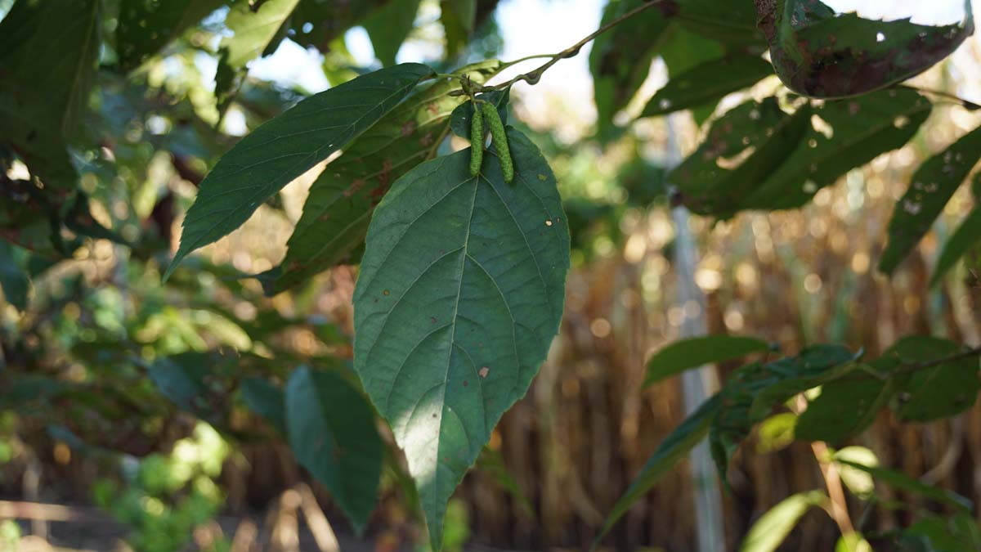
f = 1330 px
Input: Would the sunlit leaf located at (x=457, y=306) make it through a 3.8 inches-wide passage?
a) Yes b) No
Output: a
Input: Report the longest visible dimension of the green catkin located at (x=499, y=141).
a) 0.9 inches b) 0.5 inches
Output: a
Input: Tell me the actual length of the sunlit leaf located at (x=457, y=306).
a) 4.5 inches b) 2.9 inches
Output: a
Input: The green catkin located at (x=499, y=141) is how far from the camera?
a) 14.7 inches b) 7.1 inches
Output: a
